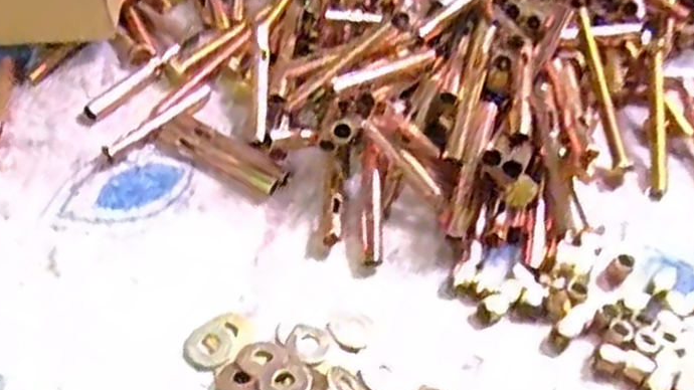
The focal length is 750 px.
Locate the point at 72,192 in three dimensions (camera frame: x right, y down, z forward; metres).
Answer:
(-0.162, -0.002, 0.428)

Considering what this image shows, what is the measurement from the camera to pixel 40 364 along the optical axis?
1.170 ft

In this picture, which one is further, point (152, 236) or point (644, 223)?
point (644, 223)

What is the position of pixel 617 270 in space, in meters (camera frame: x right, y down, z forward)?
(0.147, 0.042, 0.433)

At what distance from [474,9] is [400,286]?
194 mm

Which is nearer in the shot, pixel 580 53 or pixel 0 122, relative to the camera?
pixel 0 122

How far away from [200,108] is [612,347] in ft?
0.919

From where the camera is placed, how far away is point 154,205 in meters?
0.432

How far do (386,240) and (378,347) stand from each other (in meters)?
0.071

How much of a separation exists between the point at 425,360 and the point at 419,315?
0.028 meters

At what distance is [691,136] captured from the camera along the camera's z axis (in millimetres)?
508

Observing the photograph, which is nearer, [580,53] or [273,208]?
[273,208]

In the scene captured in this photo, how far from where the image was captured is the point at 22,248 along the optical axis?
39.8cm

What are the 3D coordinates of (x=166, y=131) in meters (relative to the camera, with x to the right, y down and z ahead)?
(-0.114, -0.040, 0.462)

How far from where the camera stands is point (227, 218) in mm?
431

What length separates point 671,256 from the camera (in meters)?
0.455

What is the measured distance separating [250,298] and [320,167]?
0.105 meters

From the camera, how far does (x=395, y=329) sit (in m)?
0.401

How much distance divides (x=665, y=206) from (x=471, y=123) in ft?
0.440

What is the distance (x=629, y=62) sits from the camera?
0.540 m

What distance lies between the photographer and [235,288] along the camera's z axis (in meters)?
0.403
